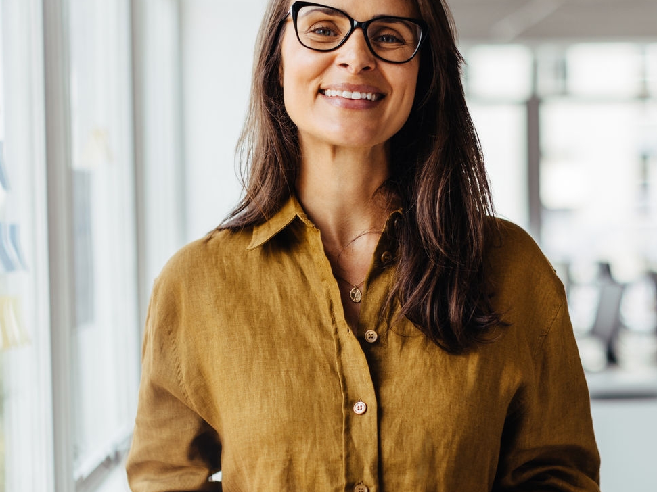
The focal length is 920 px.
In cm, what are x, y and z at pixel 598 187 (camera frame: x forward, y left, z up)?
(884, -261, 56)

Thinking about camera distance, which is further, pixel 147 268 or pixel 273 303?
pixel 147 268

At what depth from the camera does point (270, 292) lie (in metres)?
1.20

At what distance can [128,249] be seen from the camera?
3.01 m

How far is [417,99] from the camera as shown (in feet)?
4.16

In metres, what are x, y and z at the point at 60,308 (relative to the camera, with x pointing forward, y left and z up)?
(1.98, 0.57, -0.13)

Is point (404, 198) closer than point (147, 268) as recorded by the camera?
Yes

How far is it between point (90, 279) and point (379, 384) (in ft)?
5.37

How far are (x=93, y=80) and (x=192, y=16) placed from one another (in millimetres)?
1412

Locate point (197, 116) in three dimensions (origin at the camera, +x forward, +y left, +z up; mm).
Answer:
(3825, 538, 534)

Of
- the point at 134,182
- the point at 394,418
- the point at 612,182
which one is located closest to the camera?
the point at 394,418

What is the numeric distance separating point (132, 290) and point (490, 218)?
202 cm

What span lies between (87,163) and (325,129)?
1483 mm

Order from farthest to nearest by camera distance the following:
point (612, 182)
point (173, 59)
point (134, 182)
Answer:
point (612, 182) > point (173, 59) > point (134, 182)

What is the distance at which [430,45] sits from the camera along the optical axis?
1203 mm

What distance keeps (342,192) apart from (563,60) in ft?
26.9

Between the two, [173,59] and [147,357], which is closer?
[147,357]

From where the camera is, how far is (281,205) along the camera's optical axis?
125 cm

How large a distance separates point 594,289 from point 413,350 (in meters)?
7.73

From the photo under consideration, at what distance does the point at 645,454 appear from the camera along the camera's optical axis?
4.58 meters

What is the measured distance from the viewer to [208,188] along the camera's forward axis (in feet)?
12.7

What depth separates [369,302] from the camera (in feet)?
3.91

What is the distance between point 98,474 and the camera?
2492 millimetres
